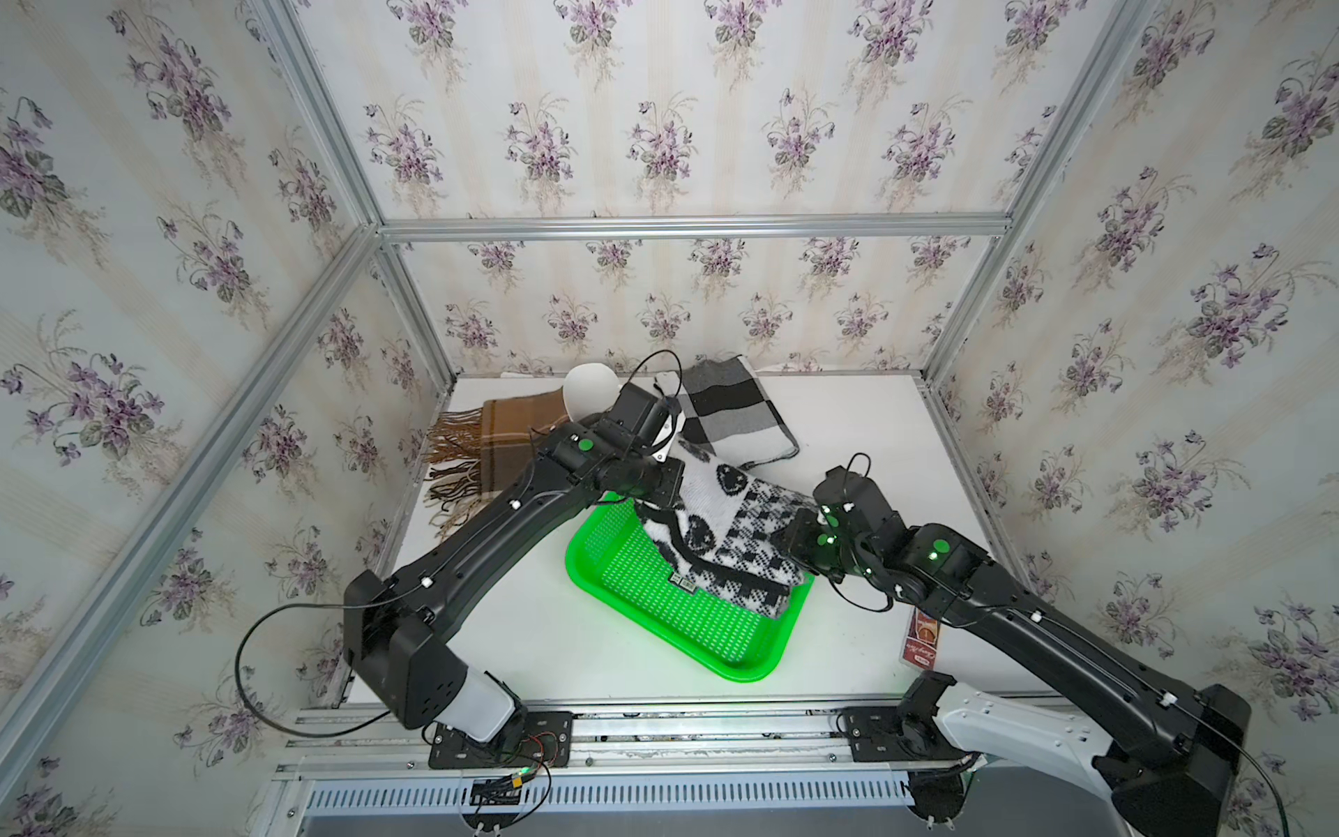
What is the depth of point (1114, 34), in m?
0.740
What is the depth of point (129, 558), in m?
0.518
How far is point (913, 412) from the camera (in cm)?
119.2
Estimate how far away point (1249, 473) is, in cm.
61.2
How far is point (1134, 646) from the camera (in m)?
0.753
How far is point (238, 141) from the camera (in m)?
0.675
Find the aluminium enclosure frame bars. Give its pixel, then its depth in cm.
(388, 231), 95.5 cm
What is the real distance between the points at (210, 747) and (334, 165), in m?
0.859
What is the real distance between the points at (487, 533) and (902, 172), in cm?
93.0
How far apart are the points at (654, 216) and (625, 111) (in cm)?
18.3
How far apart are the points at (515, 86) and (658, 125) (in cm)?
23.4
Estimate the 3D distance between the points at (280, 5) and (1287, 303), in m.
1.313
